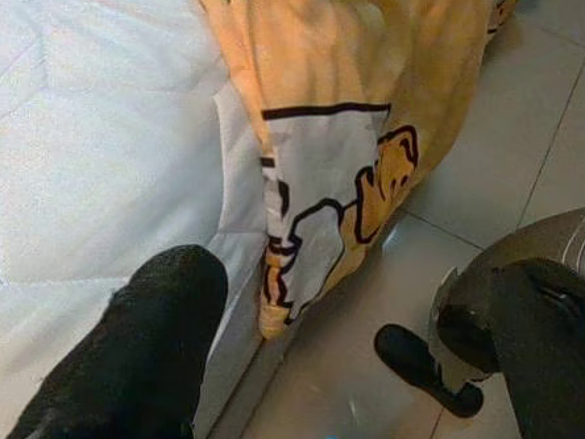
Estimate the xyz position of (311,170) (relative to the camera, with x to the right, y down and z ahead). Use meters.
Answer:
(0.013, -0.031, 0.359)

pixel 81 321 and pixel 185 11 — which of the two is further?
pixel 185 11

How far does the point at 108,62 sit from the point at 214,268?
9.00 inches

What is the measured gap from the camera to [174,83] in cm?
30.2

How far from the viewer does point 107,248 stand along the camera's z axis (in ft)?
0.89

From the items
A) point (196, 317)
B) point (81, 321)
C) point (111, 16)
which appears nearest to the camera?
point (196, 317)

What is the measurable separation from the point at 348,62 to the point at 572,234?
18.5 cm

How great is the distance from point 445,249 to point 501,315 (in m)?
0.82

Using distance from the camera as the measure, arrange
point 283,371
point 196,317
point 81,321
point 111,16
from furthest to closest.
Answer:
point 283,371
point 111,16
point 81,321
point 196,317

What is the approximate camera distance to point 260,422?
781 millimetres

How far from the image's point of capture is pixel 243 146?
31.9cm

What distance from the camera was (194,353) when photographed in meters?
0.09

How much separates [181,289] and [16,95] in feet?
0.80

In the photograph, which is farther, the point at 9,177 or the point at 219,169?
the point at 219,169

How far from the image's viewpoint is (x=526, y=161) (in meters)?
0.95

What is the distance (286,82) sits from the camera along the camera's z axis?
0.33 meters

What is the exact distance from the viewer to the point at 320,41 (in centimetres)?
34.0

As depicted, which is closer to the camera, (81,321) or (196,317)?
(196,317)

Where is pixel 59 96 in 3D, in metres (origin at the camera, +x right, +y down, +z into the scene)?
(-0.120, -0.063, 0.285)

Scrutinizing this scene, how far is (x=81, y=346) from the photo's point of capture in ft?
0.24

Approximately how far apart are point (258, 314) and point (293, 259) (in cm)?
7.0

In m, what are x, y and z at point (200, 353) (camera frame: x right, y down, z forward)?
(-0.015, 0.022, 0.089)

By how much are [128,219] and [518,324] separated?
223 millimetres
